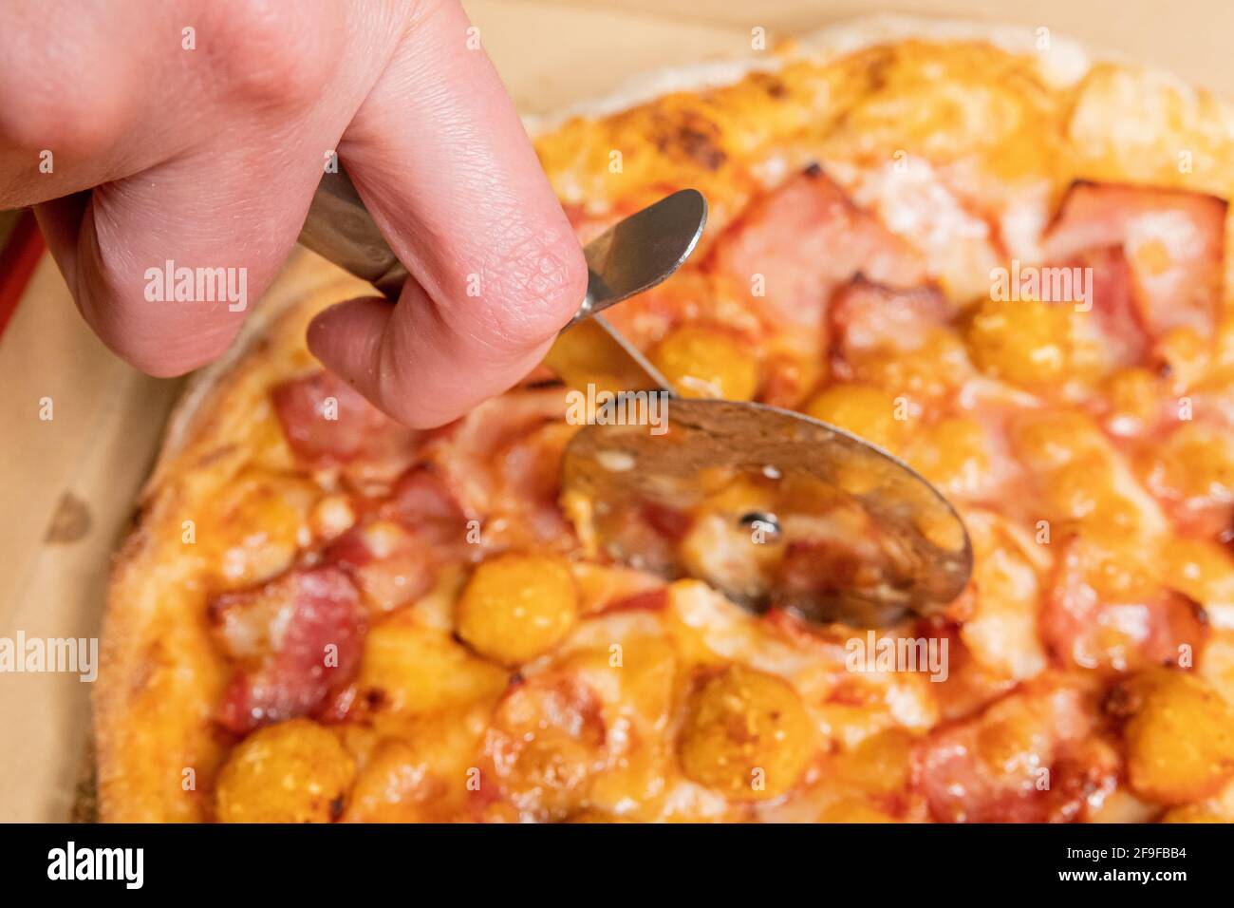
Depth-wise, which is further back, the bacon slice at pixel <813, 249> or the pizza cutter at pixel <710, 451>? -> the bacon slice
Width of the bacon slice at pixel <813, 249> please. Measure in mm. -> 32mm
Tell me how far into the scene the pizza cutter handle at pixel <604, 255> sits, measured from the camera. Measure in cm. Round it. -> 25cm
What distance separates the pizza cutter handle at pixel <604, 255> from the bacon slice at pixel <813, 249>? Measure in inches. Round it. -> 4in
